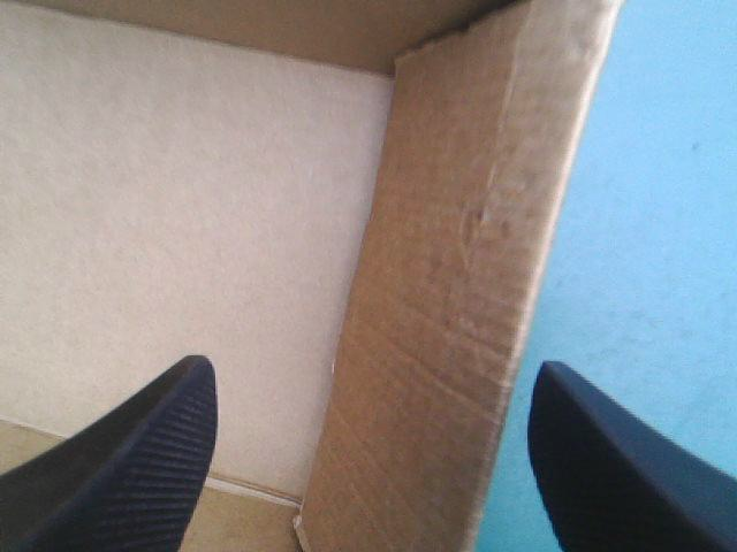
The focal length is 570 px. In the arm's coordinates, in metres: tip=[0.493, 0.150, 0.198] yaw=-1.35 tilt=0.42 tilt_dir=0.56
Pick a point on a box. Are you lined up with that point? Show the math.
Box: pixel (188, 177)
Spot straight below the gripper: (409, 336)
Error right in the image ≈ -0.093 m
Error up in the image ≈ 0.064 m
Image right, in the arm's axes = (cos(yaw), sin(yaw)) = (cos(-1.35), sin(-1.35)) = (0.219, -0.976)
Image up, in the arm's axes = (-sin(yaw), cos(yaw)) = (0.976, 0.219)
Move = error right * image right + error up * image up = -0.093 * (0.219, -0.976) + 0.064 * (0.976, 0.219) = (0.042, 0.105) m
Target = tip + move = (0.493, 0.150) + (0.042, 0.105) = (0.535, 0.255) m
Length of the move = sqrt(0.042^2 + 0.105^2) = 0.113 m
Lined up (within 0.02 m)? 0.113 >= 0.02, so no
